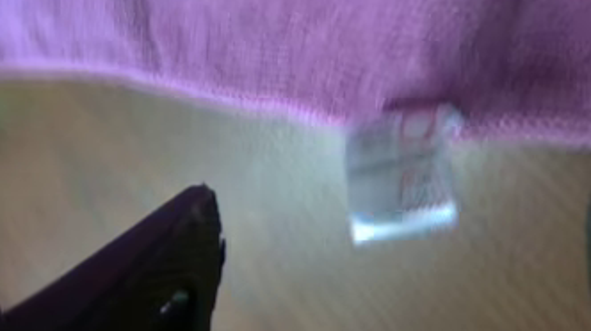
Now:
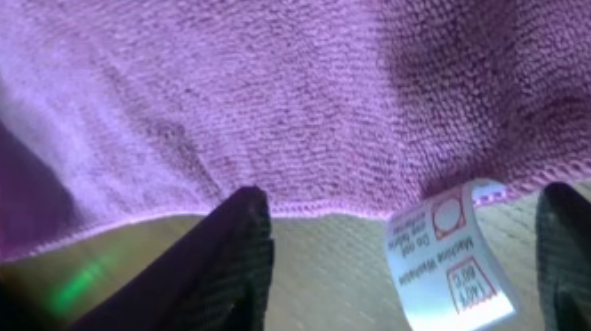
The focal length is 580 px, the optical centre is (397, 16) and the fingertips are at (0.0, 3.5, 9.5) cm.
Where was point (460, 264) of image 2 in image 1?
[418, 169]
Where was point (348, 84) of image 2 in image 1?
out of view
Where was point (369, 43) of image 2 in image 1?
out of view
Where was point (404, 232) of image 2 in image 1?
[369, 130]
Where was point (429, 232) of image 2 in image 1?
[394, 136]
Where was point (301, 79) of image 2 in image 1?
out of view
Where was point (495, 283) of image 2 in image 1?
[448, 193]
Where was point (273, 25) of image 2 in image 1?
out of view
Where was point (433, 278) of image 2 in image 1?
[387, 174]
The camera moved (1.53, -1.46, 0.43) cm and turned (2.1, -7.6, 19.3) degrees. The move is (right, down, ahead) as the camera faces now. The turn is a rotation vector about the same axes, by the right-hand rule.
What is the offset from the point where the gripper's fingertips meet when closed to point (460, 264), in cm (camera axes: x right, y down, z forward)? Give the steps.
In image 1: (418, 169)
Lens distortion: small
Without the rotation = (418, 169) rotated by (-2.1, 7.6, -19.3) degrees = (550, 166)
Shift in y = 166 − 264 = -98 px
Pixels from centre = 166 − 16 = 150 px
Depth = (focal length × move down − pixels from centre × move ahead) ÷ shift = (580 × (-1.46) − 150 × 0.43) ÷ (-98) = (-846.8 − 64.5) ÷ (-98) = -911.3 ÷ (-98) = 9.3 cm
Right of the camera = (x − centre x) × depth ÷ focal length = (460 − 397) × 9.3 ÷ 580 = 1.0 cm
Down from the camera = (y − centre y) × depth ÷ focal length = (264 − 16) × 9.3 ÷ 580 = 4.0 cm
Offset = (right, down, depth) − fingertips = (1.0, 4.0, 9.3) − (0.0, 3.5, 9.5) = (1.0, 0.5, -0.2) cm
Would closing now pinch that exact spot? yes
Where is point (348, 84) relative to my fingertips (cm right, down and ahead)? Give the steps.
In image 1: out of view, so can't triangulate
Depth by eye ≈ 12.9 cm
Right of the camera = (x − centre x) × depth ÷ focal length = (348 − 397) × 12.9 ÷ 580 = -1.1 cm
Down from the camera = (y − centre y) × depth ÷ focal length = (84 − 16) × 12.9 ÷ 580 = 1.5 cm
Offset = (right, down, depth) − fingertips = (-1.1, 1.5, 12.9) − (0.0, 3.5, 9.5) = (-1.1, -2.0, 3.4) cm
Would closing now pinch that exact spot? no
